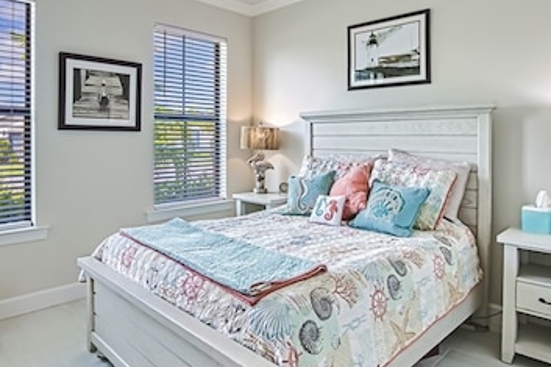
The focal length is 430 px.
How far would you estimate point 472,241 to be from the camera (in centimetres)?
299

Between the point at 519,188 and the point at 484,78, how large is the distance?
2.63 ft

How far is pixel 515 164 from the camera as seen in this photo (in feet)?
10.1

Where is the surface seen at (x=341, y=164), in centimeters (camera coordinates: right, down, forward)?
(52, -16, 353)

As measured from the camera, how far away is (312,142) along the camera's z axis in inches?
161

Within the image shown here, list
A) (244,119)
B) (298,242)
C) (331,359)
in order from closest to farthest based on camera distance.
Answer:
(331,359) → (298,242) → (244,119)

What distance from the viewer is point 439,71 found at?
3.39 meters

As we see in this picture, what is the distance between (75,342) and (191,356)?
136 centimetres

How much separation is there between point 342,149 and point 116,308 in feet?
7.62

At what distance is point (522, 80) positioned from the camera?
302 centimetres

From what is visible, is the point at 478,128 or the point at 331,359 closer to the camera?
the point at 331,359

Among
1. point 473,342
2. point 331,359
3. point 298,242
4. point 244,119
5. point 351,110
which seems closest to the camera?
point 331,359

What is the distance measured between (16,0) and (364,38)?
2.81 m

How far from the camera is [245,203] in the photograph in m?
4.59

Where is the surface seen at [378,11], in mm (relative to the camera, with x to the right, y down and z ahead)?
(875, -1484, 3675)

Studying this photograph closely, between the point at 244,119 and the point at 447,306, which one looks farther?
the point at 244,119

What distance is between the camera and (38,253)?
3236 millimetres

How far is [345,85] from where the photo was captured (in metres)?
3.97

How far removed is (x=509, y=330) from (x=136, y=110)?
125 inches

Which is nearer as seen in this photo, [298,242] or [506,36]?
[298,242]

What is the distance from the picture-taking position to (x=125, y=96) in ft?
11.9

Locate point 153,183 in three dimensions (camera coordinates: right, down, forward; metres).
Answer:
(-1.13, -0.01, 3.94)

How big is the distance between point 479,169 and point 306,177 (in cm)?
124
